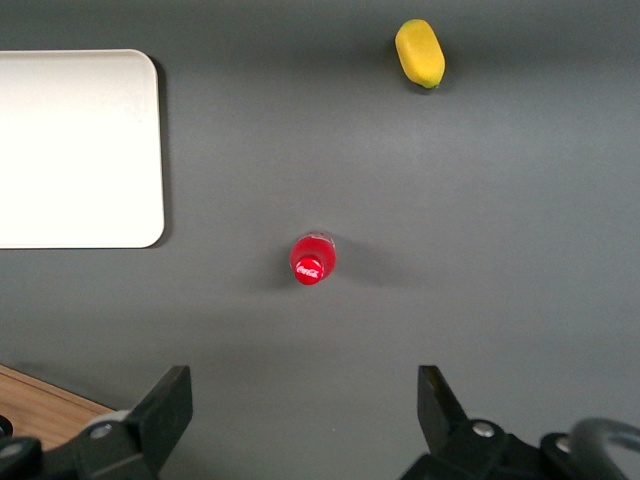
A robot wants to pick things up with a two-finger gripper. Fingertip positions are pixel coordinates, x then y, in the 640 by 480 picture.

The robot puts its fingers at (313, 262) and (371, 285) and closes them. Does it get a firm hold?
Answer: No

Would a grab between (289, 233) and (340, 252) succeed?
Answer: No

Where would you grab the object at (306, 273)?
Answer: [[283, 253], [334, 268]]

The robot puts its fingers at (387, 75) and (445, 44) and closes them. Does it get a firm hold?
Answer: Yes

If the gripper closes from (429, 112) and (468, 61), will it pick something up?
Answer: No

